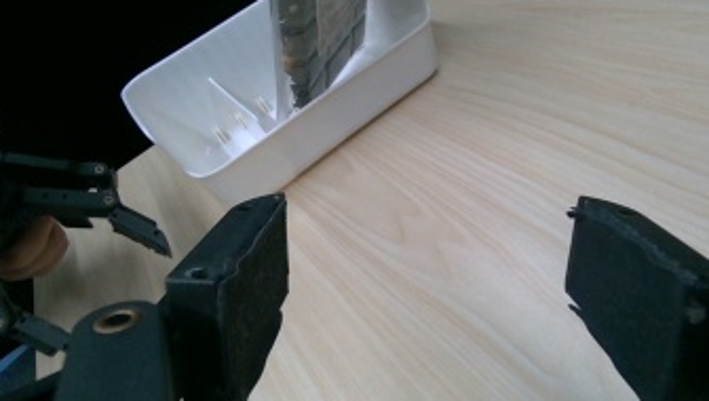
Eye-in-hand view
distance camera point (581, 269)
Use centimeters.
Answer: around 9.2 cm
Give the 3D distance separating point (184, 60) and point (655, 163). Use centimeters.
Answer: around 37.0 cm
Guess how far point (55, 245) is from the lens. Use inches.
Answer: around 13.0 in
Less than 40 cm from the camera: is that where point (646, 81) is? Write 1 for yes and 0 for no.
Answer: 1
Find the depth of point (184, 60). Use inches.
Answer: around 16.1 in
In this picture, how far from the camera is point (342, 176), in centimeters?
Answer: around 34.9 cm
